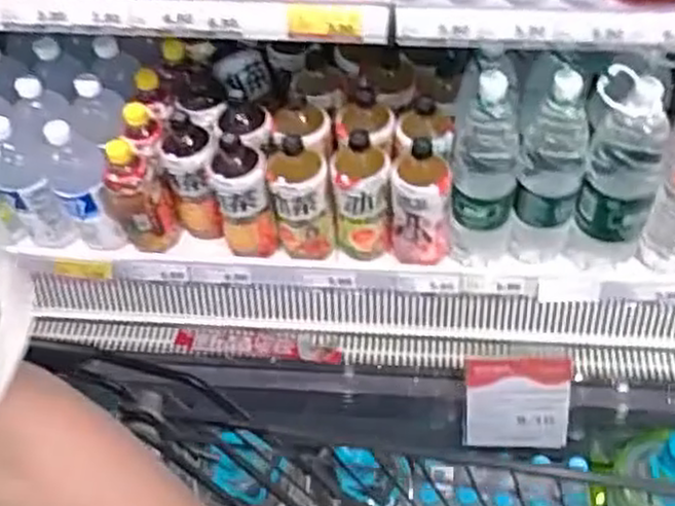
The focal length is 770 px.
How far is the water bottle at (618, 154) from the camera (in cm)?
104.3
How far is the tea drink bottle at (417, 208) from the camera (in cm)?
107.6
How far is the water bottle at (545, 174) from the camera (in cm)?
104.8
